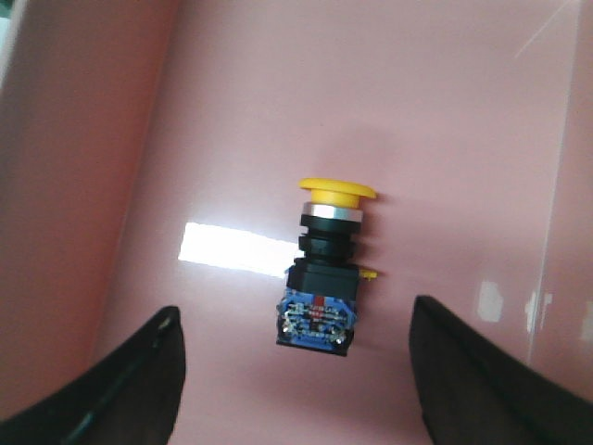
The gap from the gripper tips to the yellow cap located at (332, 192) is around 104mm.
